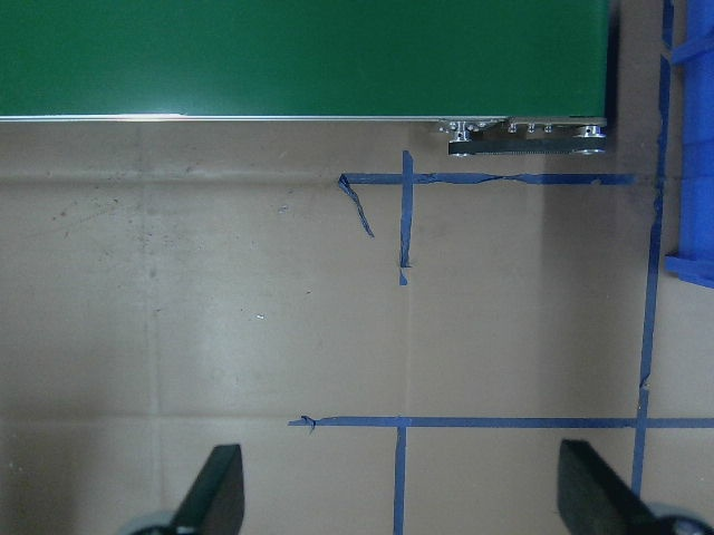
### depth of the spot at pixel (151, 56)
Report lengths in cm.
40.9 cm

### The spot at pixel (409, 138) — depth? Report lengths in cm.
48.1 cm

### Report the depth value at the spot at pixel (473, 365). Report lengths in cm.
50.7 cm

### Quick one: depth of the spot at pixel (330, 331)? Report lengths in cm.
50.3 cm

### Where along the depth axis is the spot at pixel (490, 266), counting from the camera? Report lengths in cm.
49.5 cm

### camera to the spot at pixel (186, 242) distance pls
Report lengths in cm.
49.4 cm

